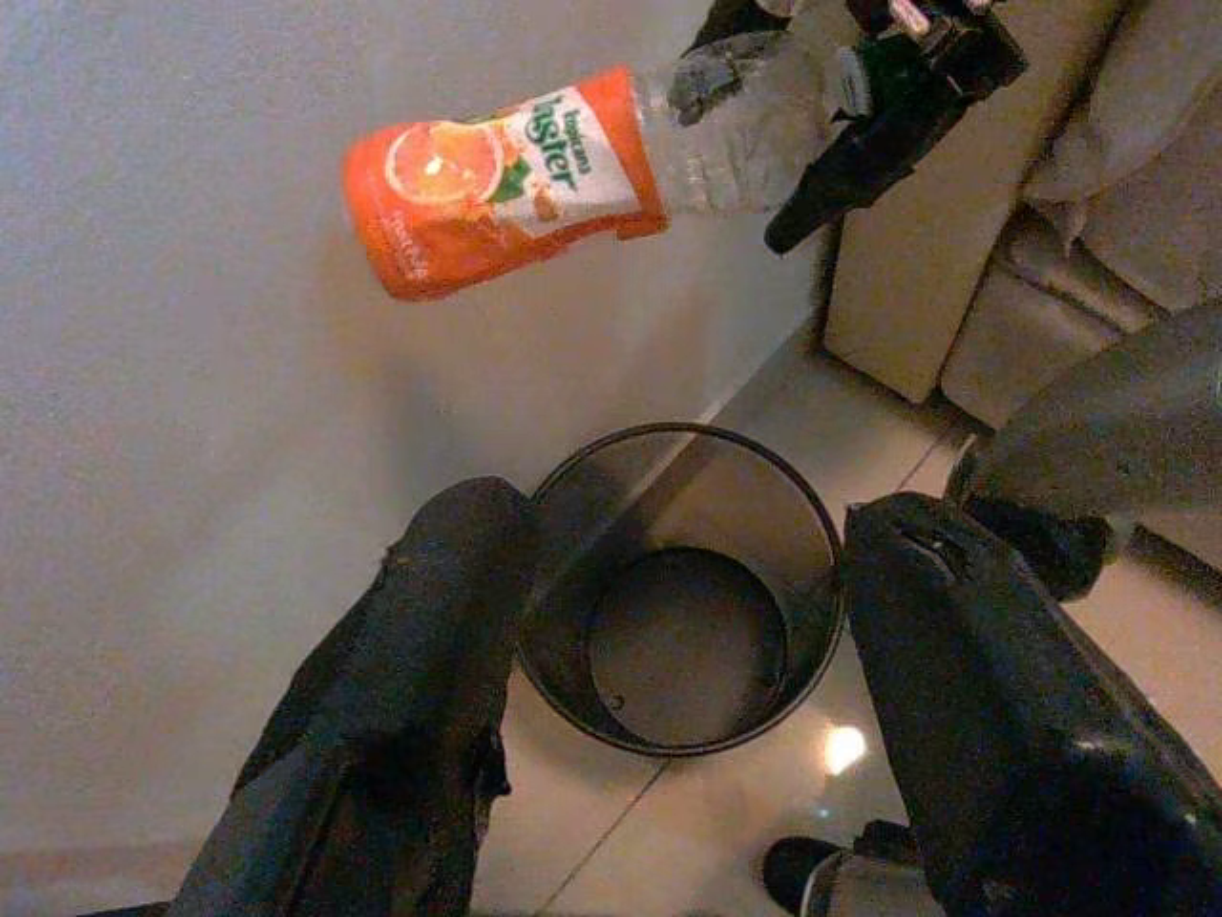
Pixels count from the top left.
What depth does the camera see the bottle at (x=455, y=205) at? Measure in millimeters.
Close to 261 millimeters.

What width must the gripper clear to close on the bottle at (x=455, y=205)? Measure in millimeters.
Probably around 53 millimeters.

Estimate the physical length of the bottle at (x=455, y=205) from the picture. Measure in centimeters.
It measures roughly 16.2 centimeters.

